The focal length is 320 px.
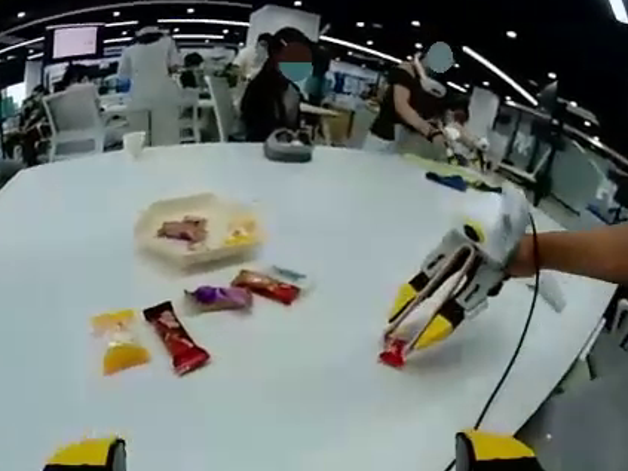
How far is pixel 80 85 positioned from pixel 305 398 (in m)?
2.265

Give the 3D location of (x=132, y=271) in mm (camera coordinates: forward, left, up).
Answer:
(387, 252, -42)

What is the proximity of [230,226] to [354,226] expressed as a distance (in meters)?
0.251

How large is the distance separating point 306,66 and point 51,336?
4.702 feet

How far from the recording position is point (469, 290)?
1.036 ft

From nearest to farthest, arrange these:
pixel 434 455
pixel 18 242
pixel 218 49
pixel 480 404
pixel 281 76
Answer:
1. pixel 434 455
2. pixel 480 404
3. pixel 18 242
4. pixel 281 76
5. pixel 218 49

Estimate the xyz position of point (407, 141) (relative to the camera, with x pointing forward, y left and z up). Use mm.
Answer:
(1566, -492, 504)

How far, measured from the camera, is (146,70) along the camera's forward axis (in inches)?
72.74

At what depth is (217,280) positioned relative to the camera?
15.95 inches

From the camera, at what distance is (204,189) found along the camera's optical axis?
684mm

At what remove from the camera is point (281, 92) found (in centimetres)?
139.2

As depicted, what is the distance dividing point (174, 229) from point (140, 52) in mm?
2129

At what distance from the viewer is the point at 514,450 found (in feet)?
0.243

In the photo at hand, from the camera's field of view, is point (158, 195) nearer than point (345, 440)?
No

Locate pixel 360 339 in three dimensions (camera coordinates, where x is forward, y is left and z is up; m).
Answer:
(0.357, -0.056, -0.122)

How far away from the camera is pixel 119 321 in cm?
28.5

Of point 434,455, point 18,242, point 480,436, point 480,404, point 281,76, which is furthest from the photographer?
point 281,76

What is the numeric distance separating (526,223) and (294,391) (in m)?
0.298

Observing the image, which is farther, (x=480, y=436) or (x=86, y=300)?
(x=86, y=300)

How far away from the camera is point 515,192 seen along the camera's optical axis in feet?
0.917

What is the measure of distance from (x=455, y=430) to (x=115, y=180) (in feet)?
2.793

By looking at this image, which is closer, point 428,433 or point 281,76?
point 428,433

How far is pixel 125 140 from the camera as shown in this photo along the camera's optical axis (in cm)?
82.1
